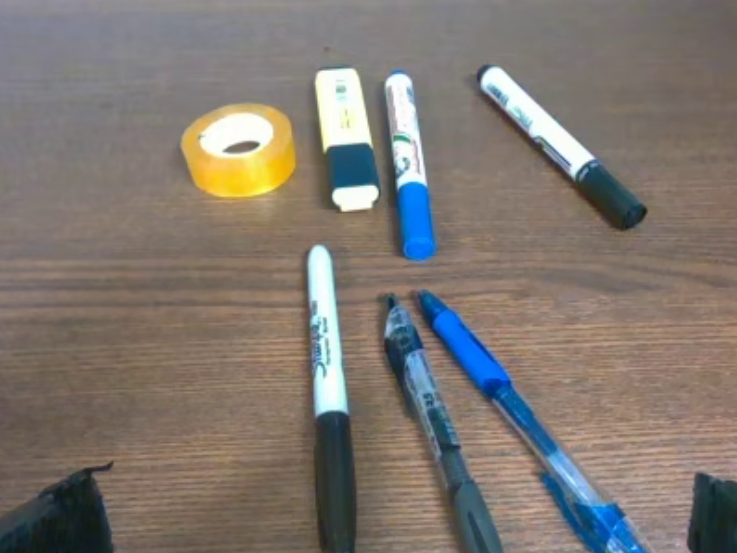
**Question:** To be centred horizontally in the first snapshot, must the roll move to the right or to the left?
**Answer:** right

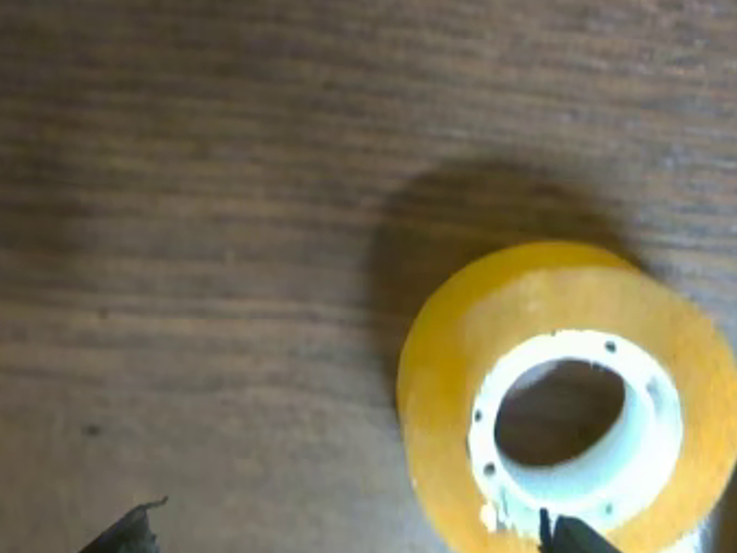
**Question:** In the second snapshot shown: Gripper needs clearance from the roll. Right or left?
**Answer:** left

